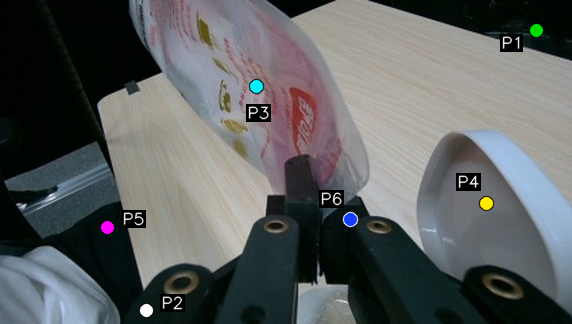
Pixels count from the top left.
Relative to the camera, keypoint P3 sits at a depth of 15.4cm.
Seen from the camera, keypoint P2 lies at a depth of 5.2cm.
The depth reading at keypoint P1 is 151.5cm.
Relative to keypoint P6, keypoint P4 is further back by 2.1cm.
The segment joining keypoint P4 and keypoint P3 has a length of 11.4cm.
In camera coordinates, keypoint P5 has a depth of 42.5cm.
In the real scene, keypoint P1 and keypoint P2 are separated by 210.5cm, point to point.
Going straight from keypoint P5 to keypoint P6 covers 44.6cm.
